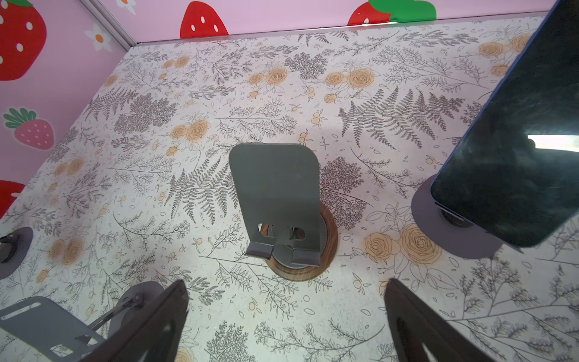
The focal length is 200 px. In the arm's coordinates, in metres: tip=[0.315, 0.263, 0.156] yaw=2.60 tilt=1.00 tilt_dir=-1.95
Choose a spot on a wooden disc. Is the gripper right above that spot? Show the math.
Wooden disc: at (302, 274)
Spot straight below the gripper: (317, 294)
Gap right in the picture ≈ -0.014 m
Gap up in the picture ≈ 0.018 m
Picture right, in the arm's axes = (cos(yaw), sin(yaw)) = (cos(2.60), sin(2.60)) = (-0.857, 0.516)
Picture up, in the arm's axes = (-sin(yaw), cos(yaw)) = (-0.516, -0.857)
Move = gap right · picture right + gap up · picture up = -0.014 · (-0.857, 0.516) + 0.018 · (-0.516, -0.857) = (0.003, -0.023) m
Goal = tip + move = (0.315, 0.263) + (0.003, -0.023) = (0.318, 0.240) m
Distance to move = √(0.003² + (-0.023)²) = 0.023 m
Lined up (within 0.02 m)? 0.023 ≥ 0.02, so no
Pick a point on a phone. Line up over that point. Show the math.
Phone: at (505, 182)
Spot straight below the gripper: (317, 294)
Gap right in the picture ≈ 0.145 m
Gap up in the picture ≈ 0.062 m
Picture right, in the arm's axes = (cos(yaw), sin(yaw)) = (cos(2.60), sin(2.60)) = (-0.857, 0.516)
Picture up, in the arm's axes = (-sin(yaw), cos(yaw)) = (-0.516, -0.857)
Move = gap right · picture right + gap up · picture up = 0.145 · (-0.857, 0.516) + 0.062 · (-0.516, -0.857) = (-0.156, 0.022) m
Goal = tip + move = (0.315, 0.263) + (-0.156, 0.022) = (0.159, 0.285) m
Distance to move = √((-0.156)² + 0.022²) = 0.158 m
Lined up before moving (within 0.02 m)? 0.158 ≥ 0.02, so no
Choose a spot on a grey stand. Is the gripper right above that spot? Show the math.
Grey stand: at (459, 236)
Spot straight below the gripper: (317, 294)
Gap right in the picture ≈ 0.146 m
Gap up in the picture ≈ 0.046 m
Picture right, in the arm's axes = (cos(yaw), sin(yaw)) = (cos(2.60), sin(2.60)) = (-0.857, 0.516)
Picture up, in the arm's axes = (-sin(yaw), cos(yaw)) = (-0.516, -0.857)
Move = gap right · picture right + gap up · picture up = 0.146 · (-0.857, 0.516) + 0.046 · (-0.516, -0.857) = (-0.149, 0.036) m
Goal = tip + move = (0.315, 0.263) + (-0.149, 0.036) = (0.166, 0.299) m
Distance to move = √((-0.149)² + 0.036²) = 0.153 m
Lined up (within 0.02 m)? 0.153 ≥ 0.02, so no
